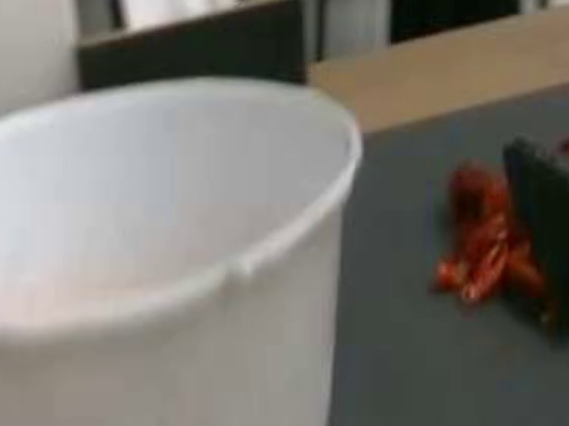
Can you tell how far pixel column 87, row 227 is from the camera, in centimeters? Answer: Around 39.9 centimeters
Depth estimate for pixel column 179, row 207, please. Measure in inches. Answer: Around 15.7 inches
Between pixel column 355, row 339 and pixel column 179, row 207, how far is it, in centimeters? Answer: Around 10.6 centimeters
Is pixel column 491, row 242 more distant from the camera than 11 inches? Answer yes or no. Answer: Yes
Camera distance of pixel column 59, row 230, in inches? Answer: Around 15.5 inches
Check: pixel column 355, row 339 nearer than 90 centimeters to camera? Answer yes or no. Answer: Yes
